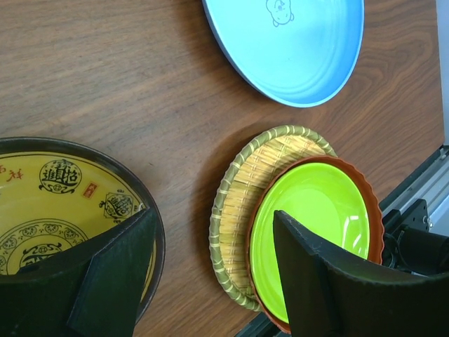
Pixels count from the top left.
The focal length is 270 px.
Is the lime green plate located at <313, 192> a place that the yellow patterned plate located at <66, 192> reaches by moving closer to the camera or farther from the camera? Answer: farther
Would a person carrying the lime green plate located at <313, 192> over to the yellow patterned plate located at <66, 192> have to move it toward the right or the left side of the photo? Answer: left
